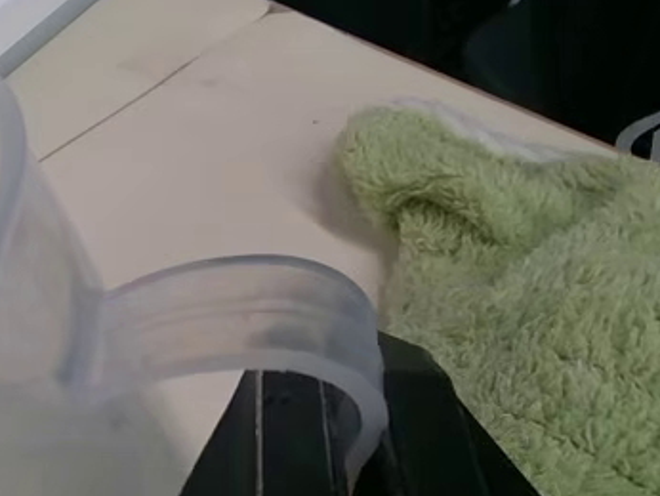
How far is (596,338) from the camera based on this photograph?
132mm

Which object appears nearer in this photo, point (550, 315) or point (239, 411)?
point (239, 411)

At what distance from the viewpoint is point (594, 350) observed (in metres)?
0.130

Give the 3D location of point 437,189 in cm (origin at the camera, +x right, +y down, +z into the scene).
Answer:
(2.4, -1.3, 18.3)

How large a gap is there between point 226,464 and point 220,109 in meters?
0.204

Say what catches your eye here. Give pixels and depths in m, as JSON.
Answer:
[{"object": "green towel", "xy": [571, 336], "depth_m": 0.133}]

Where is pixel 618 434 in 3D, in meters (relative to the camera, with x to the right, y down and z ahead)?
(0.043, 0.028, 0.118)

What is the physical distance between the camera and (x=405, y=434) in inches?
2.75

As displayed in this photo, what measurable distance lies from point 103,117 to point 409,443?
0.221 m

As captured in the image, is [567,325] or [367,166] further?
[367,166]

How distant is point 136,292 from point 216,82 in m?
0.193

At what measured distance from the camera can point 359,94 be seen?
24.9cm

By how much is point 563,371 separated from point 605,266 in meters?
0.027

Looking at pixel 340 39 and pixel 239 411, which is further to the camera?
pixel 340 39

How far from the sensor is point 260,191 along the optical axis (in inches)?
8.75

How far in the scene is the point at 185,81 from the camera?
0.892 feet

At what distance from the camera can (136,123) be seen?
0.256m

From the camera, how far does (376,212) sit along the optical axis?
195mm
